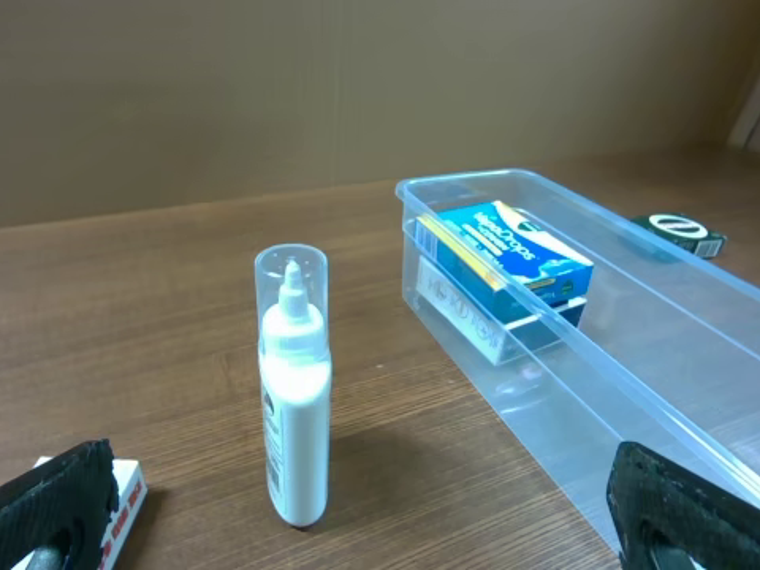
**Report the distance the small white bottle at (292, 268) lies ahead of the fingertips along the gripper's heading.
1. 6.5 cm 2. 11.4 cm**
2.

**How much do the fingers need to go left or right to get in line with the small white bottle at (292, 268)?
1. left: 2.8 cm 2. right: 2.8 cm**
1.

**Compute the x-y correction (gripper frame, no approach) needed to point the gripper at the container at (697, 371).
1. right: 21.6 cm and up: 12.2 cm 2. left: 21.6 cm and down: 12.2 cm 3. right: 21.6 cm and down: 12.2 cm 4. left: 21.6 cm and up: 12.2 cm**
3.

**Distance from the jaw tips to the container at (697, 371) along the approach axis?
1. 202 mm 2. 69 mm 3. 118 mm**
1.

